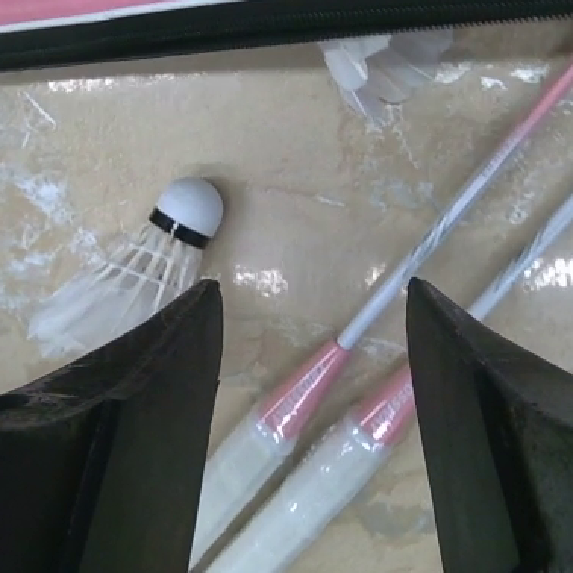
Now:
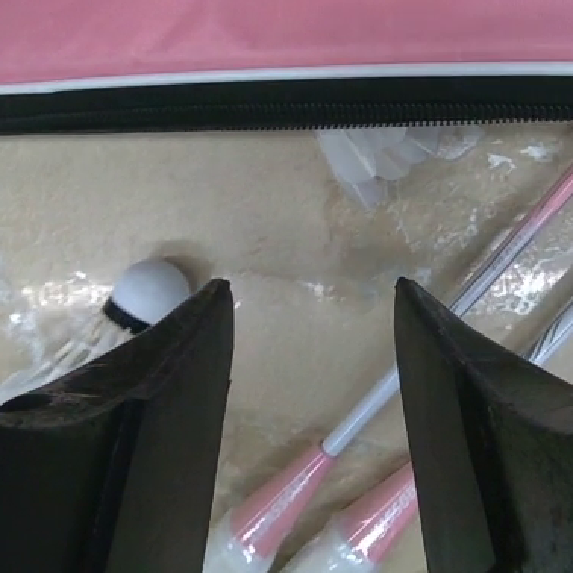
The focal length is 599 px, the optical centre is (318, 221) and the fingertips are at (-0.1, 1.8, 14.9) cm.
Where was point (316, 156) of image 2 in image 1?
[329, 84]
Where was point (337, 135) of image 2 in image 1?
[337, 49]
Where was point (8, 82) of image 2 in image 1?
[70, 14]
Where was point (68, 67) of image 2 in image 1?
out of view
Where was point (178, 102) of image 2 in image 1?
[204, 23]
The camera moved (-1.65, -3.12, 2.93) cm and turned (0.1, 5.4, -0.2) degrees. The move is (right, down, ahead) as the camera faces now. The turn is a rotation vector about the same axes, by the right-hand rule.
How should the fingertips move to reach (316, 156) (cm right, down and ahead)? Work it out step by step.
In image 1: (329, 84)
Lens distortion: small
With the camera's turn undone = (329, 84) rotated by (-0.1, -5.4, 0.2) degrees = (273, 85)
Disparity in y = 85 - 156 = -71 px
Pixels from centre = 85 - 221 = -136 px
Depth = (focal length * move down - pixels from centre * move ahead) / disparity = (599 * (-3.12) - (-136) * 2.93) / (-71) = (-1868.88 - (-398.48)) / (-71) = -1470.4 / (-71) = 20.7 cm
Right of the camera = (x - centre x) * depth / focal length = (316 - 318) * 20.7 / 599 = -0.1 cm
Down from the camera = (y - centre y) * depth / focal length = (156 - 221) * 20.7 / 599 = -2.2 cm
Offset = (right, down, depth) - fingertips = (-0.1, -2.2, 20.7) - (-0.1, 1.8, 14.9) = (0.0, -4.0, 5.8) cm
Between the fingers? no
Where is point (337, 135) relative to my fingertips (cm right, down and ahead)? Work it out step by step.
In image 1: (337, 49)
Lens distortion: small
With the camera's turn undone = (337, 49) rotated by (-0.1, -5.4, 0.2) degrees = (281, 50)
Disparity in y = 50 - 135 = -85 px
Pixels from centre = 50 - 221 = -171 px
Depth = (focal length * move down - pixels from centre * move ahead) / disparity = (599 * (-3.12) - (-171) * 2.93) / (-85) = (-1868.88 - (-501.03)) / (-85) = -1367.85 / (-85) = 16.1 cm
Right of the camera = (x - centre x) * depth / focal length = (337 - 318) * 16.1 / 599 = 0.5 cm
Down from the camera = (y - centre y) * depth / focal length = (135 - 221) * 16.1 / 599 = -2.3 cm
Offset = (right, down, depth) - fingertips = (0.5, -2.3, 16.1) - (-0.1, 1.8, 14.9) = (0.6, -4.1, 1.2) cm
Between the fingers? no
